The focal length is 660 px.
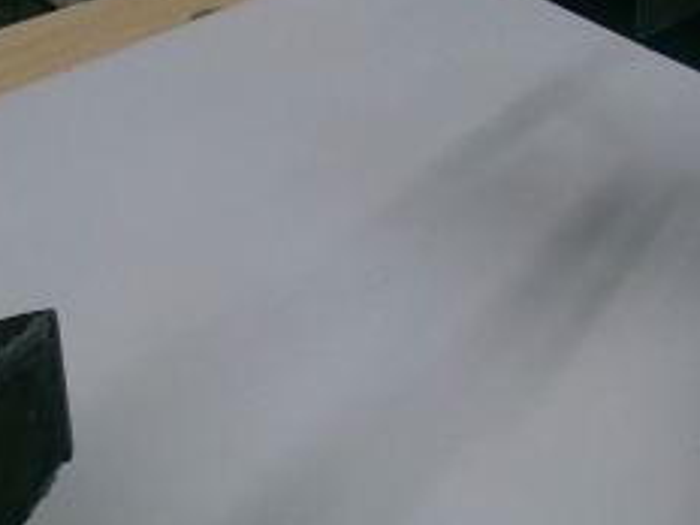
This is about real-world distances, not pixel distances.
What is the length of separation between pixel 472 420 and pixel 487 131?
22.9cm

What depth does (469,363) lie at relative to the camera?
0.314 meters

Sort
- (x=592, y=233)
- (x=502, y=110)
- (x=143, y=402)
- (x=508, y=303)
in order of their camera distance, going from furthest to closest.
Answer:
(x=502, y=110) → (x=592, y=233) → (x=508, y=303) → (x=143, y=402)

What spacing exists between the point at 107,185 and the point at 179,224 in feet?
0.161

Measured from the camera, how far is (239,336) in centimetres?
30.1

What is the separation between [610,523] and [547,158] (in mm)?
248

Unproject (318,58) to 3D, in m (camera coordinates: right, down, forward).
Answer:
(-0.023, -0.146, 0.478)

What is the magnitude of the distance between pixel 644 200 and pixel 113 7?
0.416 meters

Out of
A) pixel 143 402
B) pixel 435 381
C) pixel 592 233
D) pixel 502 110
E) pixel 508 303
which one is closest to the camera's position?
pixel 143 402

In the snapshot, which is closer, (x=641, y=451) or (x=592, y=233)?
(x=641, y=451)

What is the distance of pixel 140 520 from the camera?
0.776 feet

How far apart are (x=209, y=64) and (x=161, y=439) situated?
0.923ft

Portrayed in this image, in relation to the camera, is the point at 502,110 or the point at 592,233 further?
the point at 502,110

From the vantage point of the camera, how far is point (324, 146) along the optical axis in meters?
0.410

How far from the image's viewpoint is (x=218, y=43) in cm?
47.0

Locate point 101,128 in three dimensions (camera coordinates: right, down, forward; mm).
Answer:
(-147, -79, 385)

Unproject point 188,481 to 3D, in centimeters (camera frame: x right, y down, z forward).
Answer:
(-6.3, 8.5, 25.0)

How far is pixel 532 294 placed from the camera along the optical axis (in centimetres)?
35.2

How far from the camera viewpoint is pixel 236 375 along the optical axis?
28.6 cm

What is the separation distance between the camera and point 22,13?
1684 mm

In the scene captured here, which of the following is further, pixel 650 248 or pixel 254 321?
pixel 650 248

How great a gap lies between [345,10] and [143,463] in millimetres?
408

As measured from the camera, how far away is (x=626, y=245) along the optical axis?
15.53 inches
